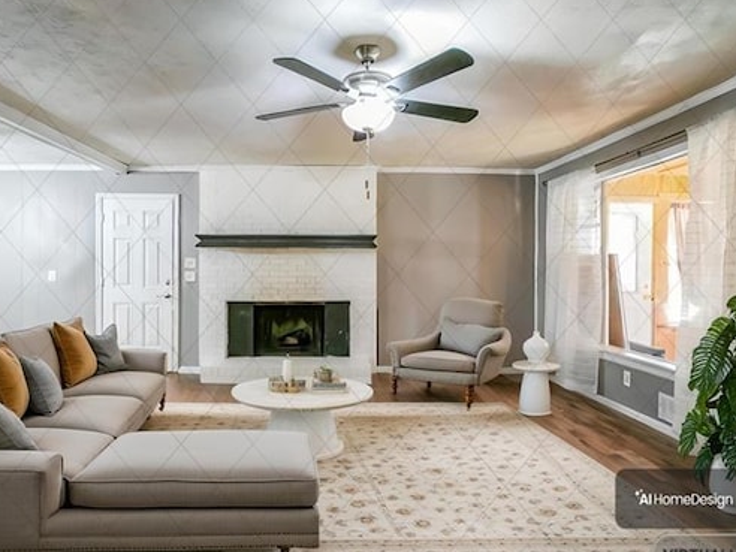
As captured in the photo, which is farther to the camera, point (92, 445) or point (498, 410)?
point (498, 410)

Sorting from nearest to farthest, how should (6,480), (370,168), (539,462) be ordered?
(6,480)
(539,462)
(370,168)

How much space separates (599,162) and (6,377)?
435 cm

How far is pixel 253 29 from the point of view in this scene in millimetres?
2446

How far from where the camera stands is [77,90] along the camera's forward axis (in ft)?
10.8

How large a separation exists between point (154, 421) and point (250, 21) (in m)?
2.81

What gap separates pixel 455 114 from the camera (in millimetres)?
2739

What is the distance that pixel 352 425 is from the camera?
3941 millimetres

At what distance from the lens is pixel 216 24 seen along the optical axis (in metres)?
2.40

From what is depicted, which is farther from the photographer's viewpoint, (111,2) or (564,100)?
(564,100)

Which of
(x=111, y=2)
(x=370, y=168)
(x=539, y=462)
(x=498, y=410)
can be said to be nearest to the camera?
(x=111, y=2)

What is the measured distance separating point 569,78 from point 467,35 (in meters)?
0.87

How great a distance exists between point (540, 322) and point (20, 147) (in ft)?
17.2

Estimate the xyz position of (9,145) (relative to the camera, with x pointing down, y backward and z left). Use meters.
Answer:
(-1.13, -4.81, 3.10)

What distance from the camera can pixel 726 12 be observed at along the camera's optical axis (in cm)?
232

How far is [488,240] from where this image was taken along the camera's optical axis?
5.97 meters

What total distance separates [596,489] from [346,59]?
2.48 meters

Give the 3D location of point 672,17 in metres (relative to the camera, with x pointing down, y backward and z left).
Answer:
(-1.08, -2.36, -1.27)

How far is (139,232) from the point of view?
581 cm

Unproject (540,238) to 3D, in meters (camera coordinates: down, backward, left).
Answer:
(-0.39, -5.93, -1.82)

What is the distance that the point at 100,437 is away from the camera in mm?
2514

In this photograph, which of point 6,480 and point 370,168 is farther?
point 370,168

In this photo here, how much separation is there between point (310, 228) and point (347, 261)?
1.66 feet
